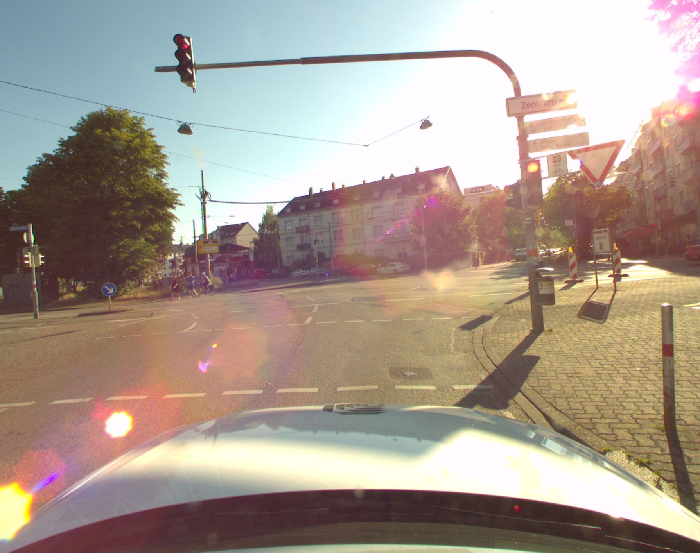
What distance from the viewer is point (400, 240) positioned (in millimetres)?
67999

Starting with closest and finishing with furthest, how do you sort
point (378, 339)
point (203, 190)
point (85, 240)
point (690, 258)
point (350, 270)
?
point (378, 339), point (690, 258), point (85, 240), point (203, 190), point (350, 270)

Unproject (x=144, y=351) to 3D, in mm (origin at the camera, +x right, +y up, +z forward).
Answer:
(-3970, -1428, 7396)

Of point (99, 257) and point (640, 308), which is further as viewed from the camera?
point (99, 257)

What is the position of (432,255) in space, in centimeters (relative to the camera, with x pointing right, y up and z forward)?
(972, 257, 4492)

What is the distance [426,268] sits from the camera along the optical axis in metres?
44.9

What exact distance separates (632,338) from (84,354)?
9.93 meters

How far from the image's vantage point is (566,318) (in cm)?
790

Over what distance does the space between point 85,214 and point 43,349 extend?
26.4 meters

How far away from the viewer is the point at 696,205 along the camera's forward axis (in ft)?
106

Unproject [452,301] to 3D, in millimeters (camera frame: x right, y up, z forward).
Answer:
(3235, -780, 12052)

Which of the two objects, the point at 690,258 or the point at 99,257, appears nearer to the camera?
the point at 690,258

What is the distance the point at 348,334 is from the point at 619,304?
6.20 m

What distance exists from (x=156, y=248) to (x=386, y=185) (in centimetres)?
4992

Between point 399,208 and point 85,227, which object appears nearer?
point 85,227

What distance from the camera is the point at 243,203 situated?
32.0 m

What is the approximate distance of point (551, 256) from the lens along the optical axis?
53129mm

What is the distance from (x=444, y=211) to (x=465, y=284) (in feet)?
105

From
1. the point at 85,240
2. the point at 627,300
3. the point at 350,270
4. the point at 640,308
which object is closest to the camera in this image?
the point at 640,308

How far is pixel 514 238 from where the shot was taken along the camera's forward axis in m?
78.4

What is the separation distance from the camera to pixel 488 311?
991cm

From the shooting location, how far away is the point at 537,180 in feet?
22.2

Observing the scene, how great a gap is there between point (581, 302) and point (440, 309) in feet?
11.2
